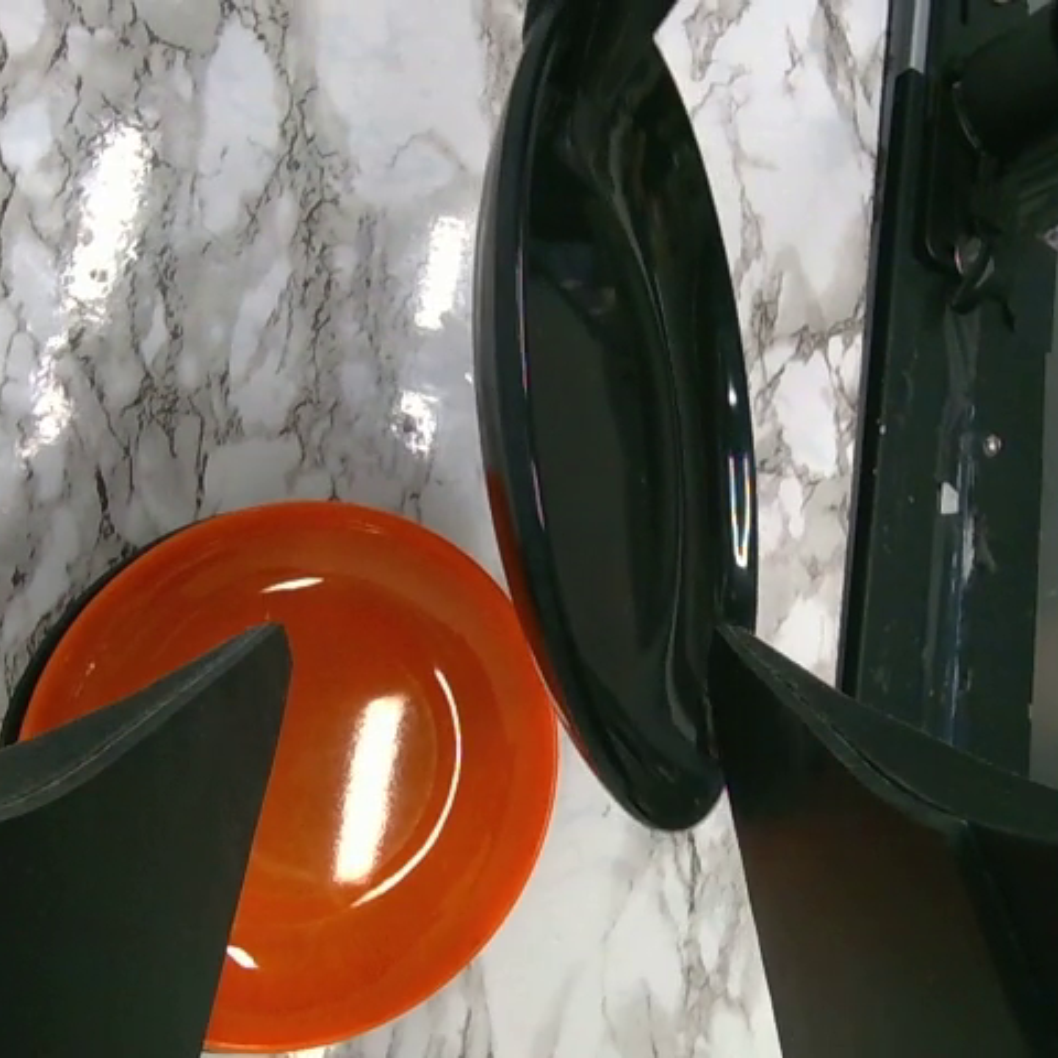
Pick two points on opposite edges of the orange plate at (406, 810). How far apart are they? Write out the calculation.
Physical size ≈ 14.9 cm
Edge pixels: (182, 533), (451, 975)
Size in the image = √((451 − 182)² + (975 − 533)²) = 517 px
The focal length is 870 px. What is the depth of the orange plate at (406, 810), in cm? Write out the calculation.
Distance from the camera = focal length × physical size / size in the image = 870 × 14.9 / 517 = 25.1 cm
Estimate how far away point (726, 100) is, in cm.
38.9
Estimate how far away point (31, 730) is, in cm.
20.9
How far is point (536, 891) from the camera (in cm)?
30.3
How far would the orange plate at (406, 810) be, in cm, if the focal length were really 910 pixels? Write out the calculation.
Distance from the camera = focal length × physical size / size in the image = 910 × 14.9 / 517 = 26.2 cm
